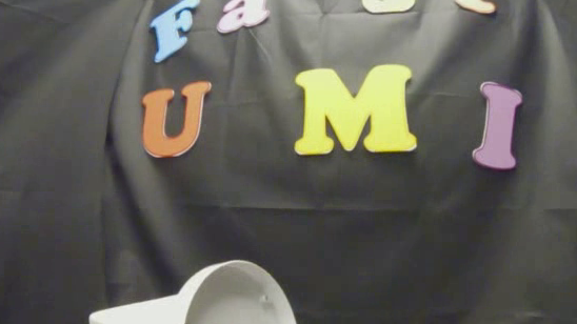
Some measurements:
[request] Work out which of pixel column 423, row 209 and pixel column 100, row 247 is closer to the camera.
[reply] pixel column 423, row 209
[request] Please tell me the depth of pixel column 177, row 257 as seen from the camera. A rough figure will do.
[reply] roughly 46 inches
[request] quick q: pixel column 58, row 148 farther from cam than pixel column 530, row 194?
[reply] yes
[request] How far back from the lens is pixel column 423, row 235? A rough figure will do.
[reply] roughly 37 inches
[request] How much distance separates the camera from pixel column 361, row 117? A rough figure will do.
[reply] roughly 41 inches
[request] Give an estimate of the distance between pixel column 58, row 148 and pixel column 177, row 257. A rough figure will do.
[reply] roughly 27 inches
